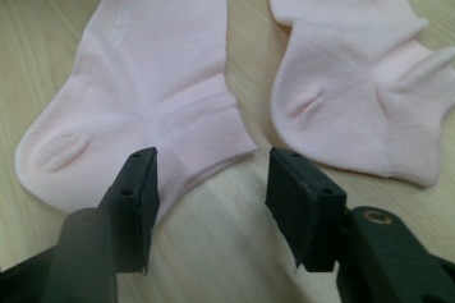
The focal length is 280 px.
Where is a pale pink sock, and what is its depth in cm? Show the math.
Location: (332, 14)
Endpoints: (272, 12), (413, 12)
Size in pixels = 413 - 272 = 141 px
Actual size ≈ 8.3 cm
Distance from the camera = focal length · actual size / size in pixels = 280 · 8.3 / 141 = 16.5 cm
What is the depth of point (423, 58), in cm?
14.7
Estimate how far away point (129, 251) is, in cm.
7.0
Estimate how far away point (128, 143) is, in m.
0.13
